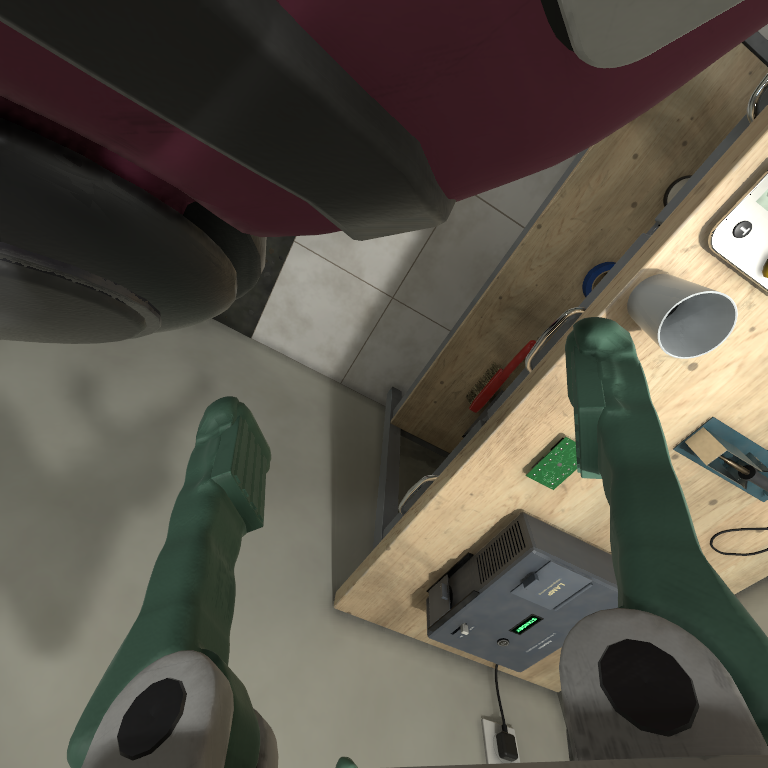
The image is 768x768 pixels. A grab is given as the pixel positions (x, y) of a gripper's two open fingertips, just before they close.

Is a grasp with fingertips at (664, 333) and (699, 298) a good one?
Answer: No

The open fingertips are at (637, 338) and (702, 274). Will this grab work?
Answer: Yes

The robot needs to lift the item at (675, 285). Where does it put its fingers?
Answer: [[648, 347], [715, 281]]

